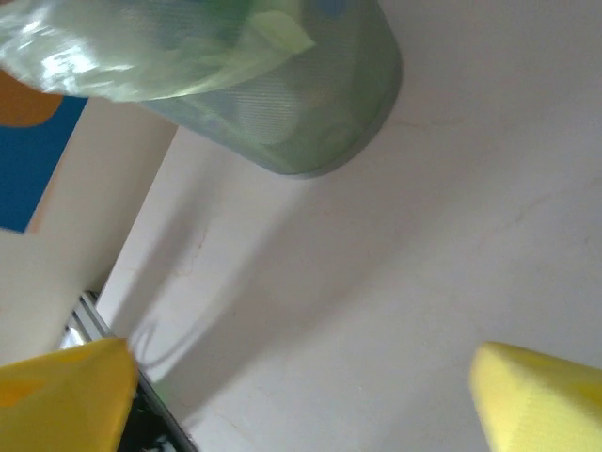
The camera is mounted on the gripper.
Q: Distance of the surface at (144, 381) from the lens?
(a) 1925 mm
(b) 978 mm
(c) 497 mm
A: c
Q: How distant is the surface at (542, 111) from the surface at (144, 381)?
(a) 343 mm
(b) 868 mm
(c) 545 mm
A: c
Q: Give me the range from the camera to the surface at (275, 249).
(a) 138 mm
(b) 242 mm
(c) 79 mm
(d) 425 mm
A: d
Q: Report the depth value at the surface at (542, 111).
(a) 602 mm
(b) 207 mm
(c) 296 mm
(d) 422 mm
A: c
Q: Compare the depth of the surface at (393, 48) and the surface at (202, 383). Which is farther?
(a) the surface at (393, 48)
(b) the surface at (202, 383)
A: b
